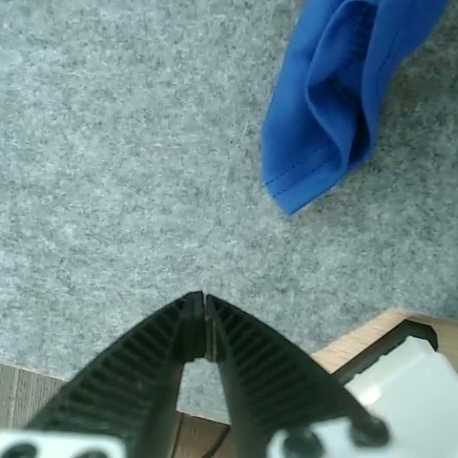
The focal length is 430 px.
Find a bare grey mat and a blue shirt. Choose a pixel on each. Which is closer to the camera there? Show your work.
Bare grey mat: at (70, 143), depth ≈ 18.7 cm
Blue shirt: at (337, 96), depth ≈ 15.4 cm
Depths: 15.4 < 18.7
Answer: blue shirt
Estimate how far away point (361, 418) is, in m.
0.081
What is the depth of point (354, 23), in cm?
13.2
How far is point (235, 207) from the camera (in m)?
0.191
